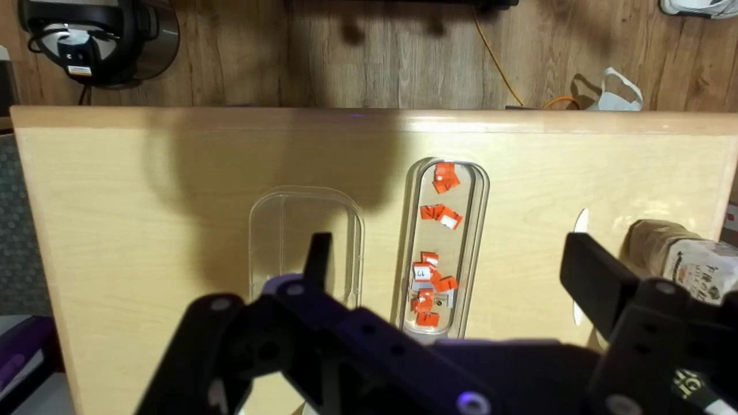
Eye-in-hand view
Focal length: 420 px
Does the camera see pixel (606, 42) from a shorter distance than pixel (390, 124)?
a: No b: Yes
a: No
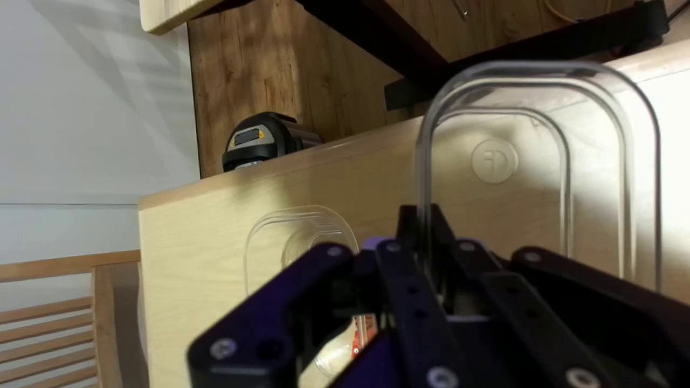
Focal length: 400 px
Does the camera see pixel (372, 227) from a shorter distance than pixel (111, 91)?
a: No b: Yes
b: Yes
